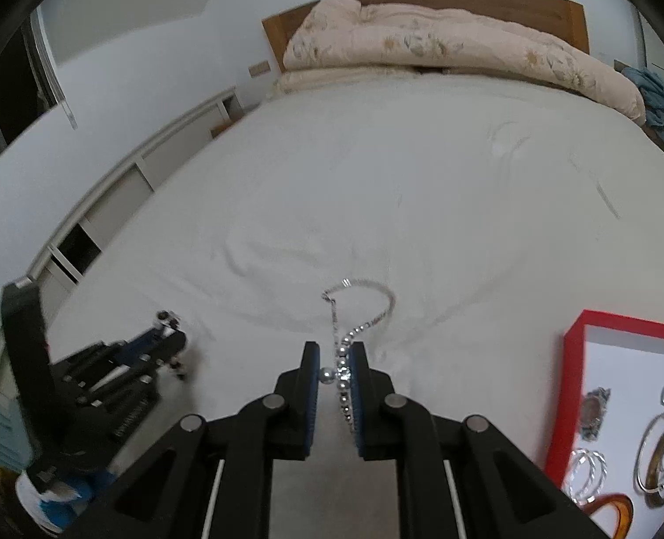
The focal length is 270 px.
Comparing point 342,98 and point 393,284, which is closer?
point 393,284

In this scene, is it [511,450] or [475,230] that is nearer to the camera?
[511,450]

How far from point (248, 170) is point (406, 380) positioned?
505 mm

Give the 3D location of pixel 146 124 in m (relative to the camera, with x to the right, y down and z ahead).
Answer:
(-1.015, -0.804, 1.062)

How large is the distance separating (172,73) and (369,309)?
1.797 metres

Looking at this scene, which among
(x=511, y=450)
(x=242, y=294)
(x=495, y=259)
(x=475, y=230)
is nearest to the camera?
(x=511, y=450)

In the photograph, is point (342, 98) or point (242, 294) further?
point (342, 98)

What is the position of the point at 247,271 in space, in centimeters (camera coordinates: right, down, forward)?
(-9.7, 0.2, 29.9)

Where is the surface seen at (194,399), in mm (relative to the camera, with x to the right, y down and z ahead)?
(-129, 120, 207)

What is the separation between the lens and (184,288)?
1.046 feet

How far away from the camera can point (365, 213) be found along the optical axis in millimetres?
313

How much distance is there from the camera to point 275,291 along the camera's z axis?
26.8 cm

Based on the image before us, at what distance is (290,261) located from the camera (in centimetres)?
29.1

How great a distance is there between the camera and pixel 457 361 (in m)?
0.172

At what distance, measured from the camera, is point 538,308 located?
17.5 cm

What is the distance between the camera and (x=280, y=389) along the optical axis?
0.083 m

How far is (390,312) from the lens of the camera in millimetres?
217

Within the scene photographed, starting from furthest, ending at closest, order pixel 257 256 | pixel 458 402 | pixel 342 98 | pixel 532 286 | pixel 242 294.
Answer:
pixel 342 98, pixel 257 256, pixel 242 294, pixel 532 286, pixel 458 402

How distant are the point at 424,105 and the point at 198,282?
2.065 ft

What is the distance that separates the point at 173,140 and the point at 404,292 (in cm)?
164.8

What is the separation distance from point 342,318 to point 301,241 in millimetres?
120

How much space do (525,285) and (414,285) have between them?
103 millimetres

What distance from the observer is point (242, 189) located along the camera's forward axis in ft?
1.514
